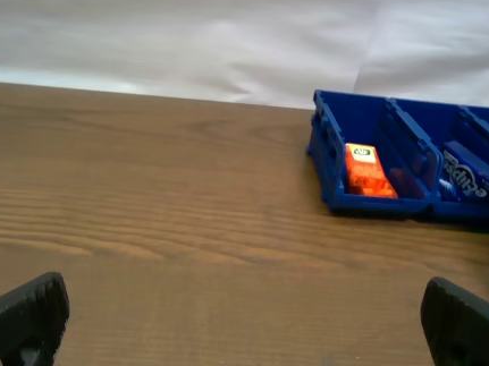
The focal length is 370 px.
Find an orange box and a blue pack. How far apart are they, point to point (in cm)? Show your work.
Orange box: at (370, 184), depth ≈ 39.0 cm
Blue pack: at (478, 183), depth ≈ 39.6 cm
Gap in the image plane ≈ 12.0 cm
Depth gap = 39.6 − 39.0 = 0.6 cm
Straight-line distance = √(gap in the image plane² + depth gap²) = √(12.0² + 0.6²) = 12.0 cm
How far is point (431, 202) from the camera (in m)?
0.369
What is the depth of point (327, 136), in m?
0.421
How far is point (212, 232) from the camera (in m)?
0.353
